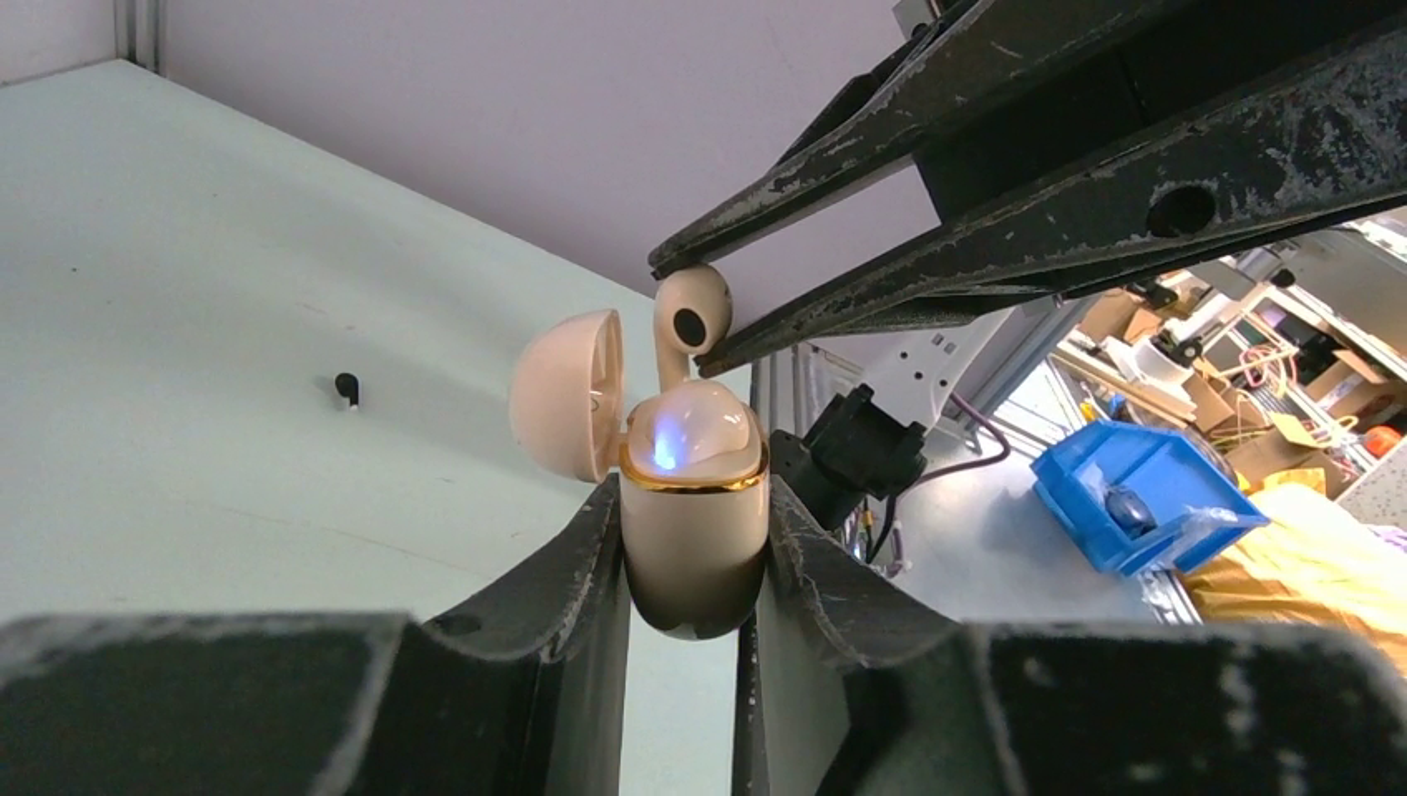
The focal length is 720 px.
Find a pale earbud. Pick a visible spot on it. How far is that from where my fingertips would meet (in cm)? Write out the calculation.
Where the fingertips would meet: pixel (701, 490), depth ≈ 14.9 cm
Pale earbud: pixel (691, 297), depth ≈ 12.5 cm
Ahead = object depth − fingertip depth = 12.5 − 14.9 = -2.4 cm
Right of the fingertips ≈ -0.1 cm
Down from the fingertips ≈ -3.7 cm
Straight-line distance = √(ahead² + right² + down²) = √((-2.4)² + (-0.1)² + (-3.7)²) = 4.4 cm
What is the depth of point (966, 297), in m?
0.163
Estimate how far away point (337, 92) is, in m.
0.757
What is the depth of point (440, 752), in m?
0.048
